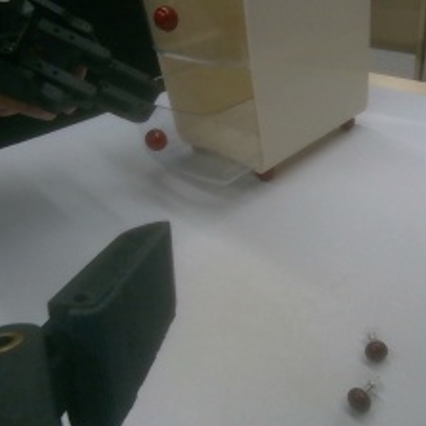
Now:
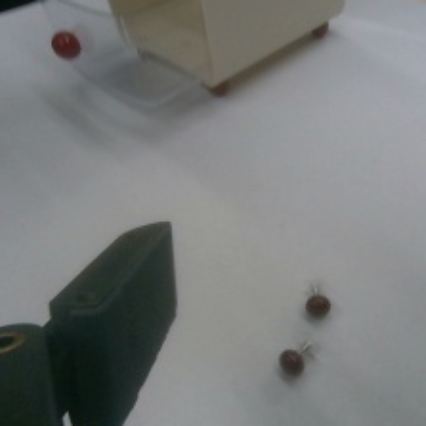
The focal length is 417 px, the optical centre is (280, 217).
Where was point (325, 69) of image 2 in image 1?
[357, 156]
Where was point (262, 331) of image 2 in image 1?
[328, 374]
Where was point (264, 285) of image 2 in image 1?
[325, 335]
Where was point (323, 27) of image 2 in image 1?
[350, 122]
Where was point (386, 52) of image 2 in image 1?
[408, 140]
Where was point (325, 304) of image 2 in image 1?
[383, 348]
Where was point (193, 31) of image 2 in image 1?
[248, 129]
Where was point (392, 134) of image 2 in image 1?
[423, 206]
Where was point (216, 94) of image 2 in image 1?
[264, 180]
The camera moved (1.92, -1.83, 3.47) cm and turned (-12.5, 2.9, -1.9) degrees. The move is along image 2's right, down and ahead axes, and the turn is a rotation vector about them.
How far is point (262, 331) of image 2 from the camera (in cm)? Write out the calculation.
In image 1: (328, 374)
Lens distortion: small
Without the rotation = (328, 374) rotated by (12.5, -2.9, 1.9) degrees = (301, 277)
Shift in y = 277 − 331 = -54 px
Pixels from centre = 277 − 217 = 60 px
Depth = (focal length × move down − pixels from centre × move ahead) ÷ shift = (417 × (-1.83) − 60 × 3.47) ÷ (-54) = (-763.11 − 208.2) ÷ (-54) = -971.31 ÷ (-54) = 18.0 cm
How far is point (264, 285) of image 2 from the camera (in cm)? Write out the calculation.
In image 1: (325, 335)
Lens distortion: small
Without the rotation = (325, 335) rotated by (12.5, -2.9, 1.9) degrees = (300, 242)
Shift in y = 242 − 285 = -43 px
Pixels from centre = 242 − 217 = 25 px
Depth = (focal length × move down − pixels from centre × move ahead) ÷ shift = (417 × (-1.83) − 25 × 3.47) ÷ (-43) = (-763.11 − 86.75) ÷ (-43) = -849.86 ÷ (-43) = 19.8 cm
